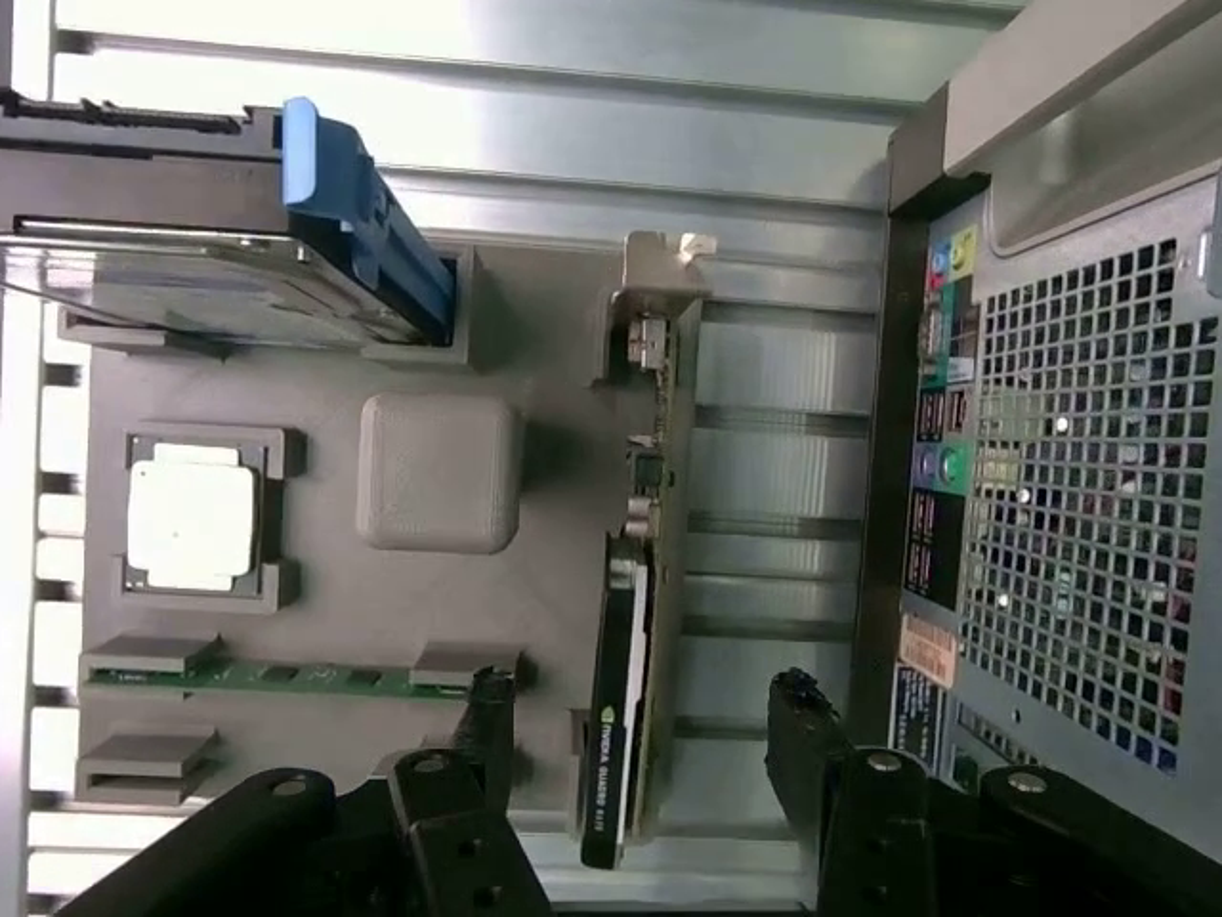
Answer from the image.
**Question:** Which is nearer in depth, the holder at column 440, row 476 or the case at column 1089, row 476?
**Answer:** the holder

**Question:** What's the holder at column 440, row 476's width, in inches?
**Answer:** 1.2 in

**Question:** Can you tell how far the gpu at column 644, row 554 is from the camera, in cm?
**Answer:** 20.8 cm

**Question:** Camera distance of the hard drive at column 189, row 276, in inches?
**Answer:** 5.9 in

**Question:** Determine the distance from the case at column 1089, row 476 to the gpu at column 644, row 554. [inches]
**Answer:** 4.4 in

